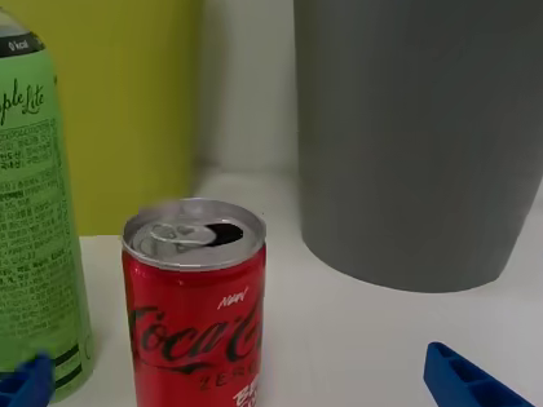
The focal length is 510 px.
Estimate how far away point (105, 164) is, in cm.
37.6
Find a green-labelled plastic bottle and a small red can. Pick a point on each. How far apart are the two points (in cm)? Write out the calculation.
Green-labelled plastic bottle: at (7, 156), depth ~ 18.7 cm
Small red can: at (197, 339), depth ~ 17.5 cm
Difference in the image plane ~ 9.6 cm
Depth difference = 18.7 - 17.5 = 1.2 cm
Straight-line distance = sqrt(difference in the image plane**2 + depth difference**2) = sqrt(9.6**2 + 1.2**2) = 9.7 cm
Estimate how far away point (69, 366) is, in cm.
24.1
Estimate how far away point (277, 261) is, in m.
0.37
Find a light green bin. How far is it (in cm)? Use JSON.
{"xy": [111, 21], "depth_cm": 32.8}
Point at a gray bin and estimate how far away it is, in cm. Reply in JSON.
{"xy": [429, 71], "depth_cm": 27.0}
